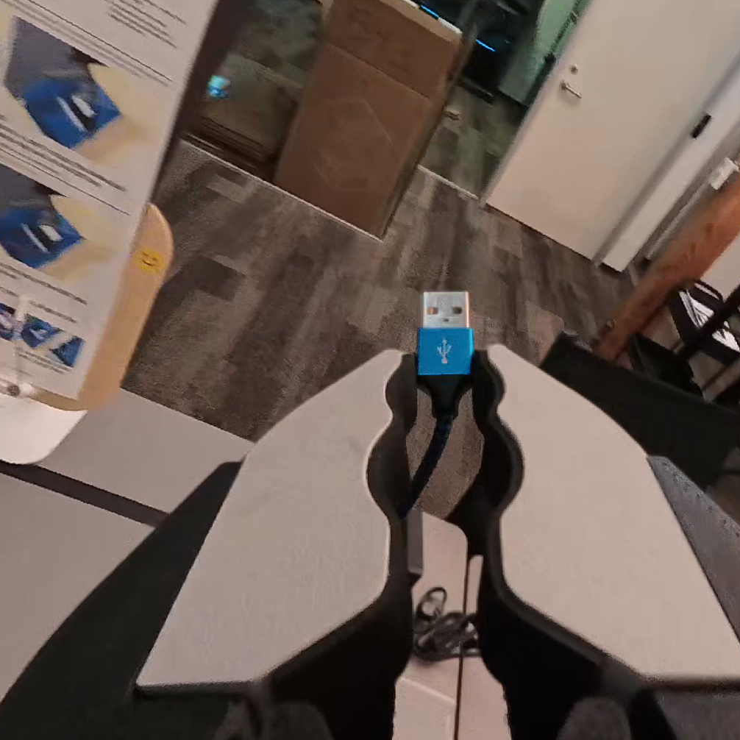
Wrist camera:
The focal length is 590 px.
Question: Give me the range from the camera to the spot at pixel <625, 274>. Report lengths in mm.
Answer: 4395

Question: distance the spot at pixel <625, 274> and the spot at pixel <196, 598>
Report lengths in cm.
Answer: 483.6

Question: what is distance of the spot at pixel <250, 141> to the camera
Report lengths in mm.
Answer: 3003

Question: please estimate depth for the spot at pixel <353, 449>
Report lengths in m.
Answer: 0.098

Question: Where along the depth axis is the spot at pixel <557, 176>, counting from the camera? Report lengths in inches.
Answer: 156.3

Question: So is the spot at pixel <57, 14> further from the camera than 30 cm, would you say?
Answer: Yes.

